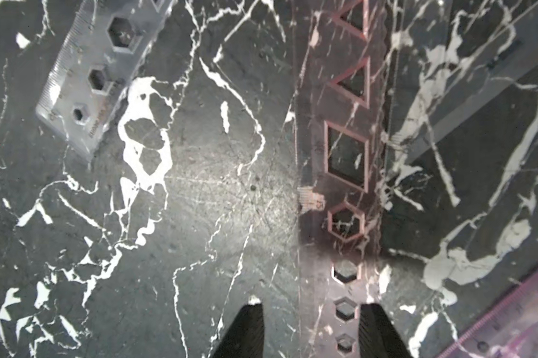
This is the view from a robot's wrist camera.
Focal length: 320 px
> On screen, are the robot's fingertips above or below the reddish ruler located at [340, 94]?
Below
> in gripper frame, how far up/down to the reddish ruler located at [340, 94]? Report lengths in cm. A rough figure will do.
5 up
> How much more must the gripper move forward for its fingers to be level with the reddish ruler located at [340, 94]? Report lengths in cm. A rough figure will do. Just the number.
5
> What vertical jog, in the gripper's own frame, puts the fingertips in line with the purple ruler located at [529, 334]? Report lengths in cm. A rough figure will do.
3 down
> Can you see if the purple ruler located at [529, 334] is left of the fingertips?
No
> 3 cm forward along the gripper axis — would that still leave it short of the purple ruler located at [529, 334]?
No
